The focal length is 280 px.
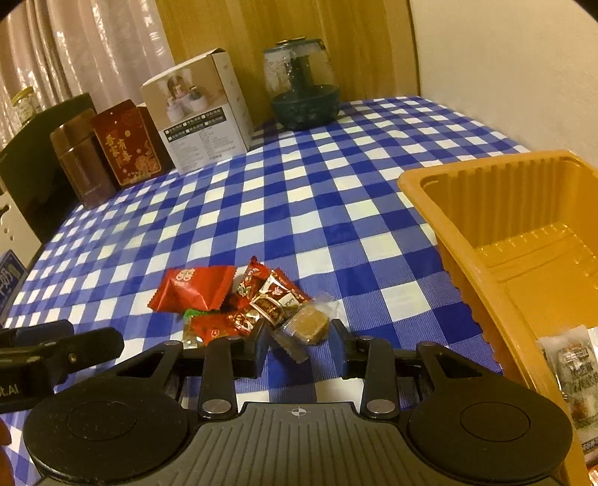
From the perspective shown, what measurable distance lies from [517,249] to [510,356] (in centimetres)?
12.6

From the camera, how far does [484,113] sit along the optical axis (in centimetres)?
35.5

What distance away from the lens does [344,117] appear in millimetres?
477

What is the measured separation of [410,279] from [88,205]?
1.987ft

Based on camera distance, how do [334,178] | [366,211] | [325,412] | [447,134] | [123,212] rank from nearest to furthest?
1. [325,412]
2. [366,211]
3. [334,178]
4. [447,134]
5. [123,212]

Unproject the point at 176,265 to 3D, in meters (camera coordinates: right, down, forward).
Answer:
(-0.123, 0.007, 0.267)

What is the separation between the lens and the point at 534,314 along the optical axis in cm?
13.8

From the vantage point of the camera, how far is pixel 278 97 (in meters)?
0.429

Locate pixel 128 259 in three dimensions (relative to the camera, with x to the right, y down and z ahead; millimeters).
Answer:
(-207, 0, 299)

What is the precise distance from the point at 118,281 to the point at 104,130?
1.112 feet

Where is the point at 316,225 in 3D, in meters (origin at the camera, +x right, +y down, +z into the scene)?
(0.018, -0.031, 0.259)

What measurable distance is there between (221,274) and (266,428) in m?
0.174

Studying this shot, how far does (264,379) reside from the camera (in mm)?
161

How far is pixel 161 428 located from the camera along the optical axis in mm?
46

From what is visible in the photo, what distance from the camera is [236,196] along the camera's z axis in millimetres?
340

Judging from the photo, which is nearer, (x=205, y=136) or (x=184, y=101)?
(x=184, y=101)

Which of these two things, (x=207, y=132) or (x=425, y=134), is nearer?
(x=425, y=134)

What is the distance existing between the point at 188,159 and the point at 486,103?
52.9 centimetres

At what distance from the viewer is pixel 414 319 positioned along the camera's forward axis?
167 millimetres

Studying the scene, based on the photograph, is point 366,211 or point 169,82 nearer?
point 366,211

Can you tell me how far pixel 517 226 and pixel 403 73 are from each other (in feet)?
1.659

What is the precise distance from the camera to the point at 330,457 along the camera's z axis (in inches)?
1.69

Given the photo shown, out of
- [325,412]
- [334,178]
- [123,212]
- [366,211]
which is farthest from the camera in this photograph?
[123,212]
